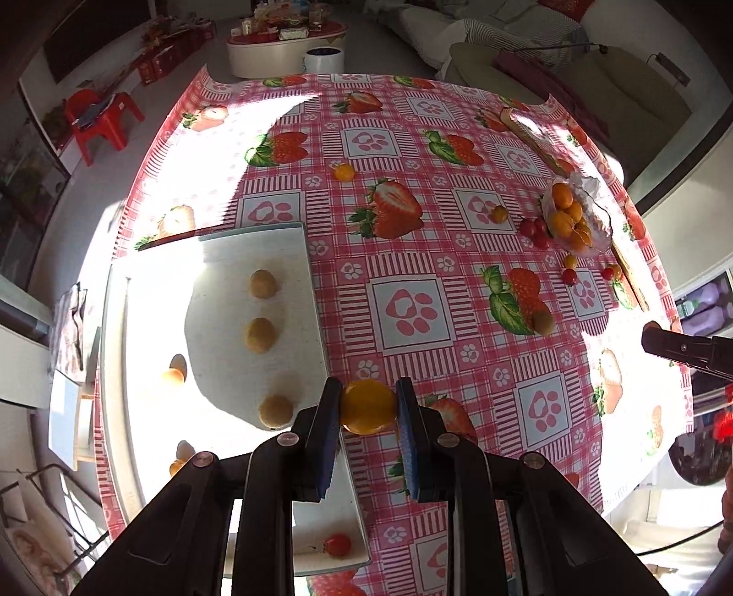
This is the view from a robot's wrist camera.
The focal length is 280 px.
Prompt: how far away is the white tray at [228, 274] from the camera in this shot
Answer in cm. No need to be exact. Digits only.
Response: 24

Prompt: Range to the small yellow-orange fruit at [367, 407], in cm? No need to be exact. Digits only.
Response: 11

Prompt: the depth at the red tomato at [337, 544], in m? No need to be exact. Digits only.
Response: 0.17

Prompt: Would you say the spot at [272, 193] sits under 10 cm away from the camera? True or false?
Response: false

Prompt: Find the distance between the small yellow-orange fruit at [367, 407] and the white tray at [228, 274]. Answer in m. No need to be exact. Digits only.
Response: 0.20

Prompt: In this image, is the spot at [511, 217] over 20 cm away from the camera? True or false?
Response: true

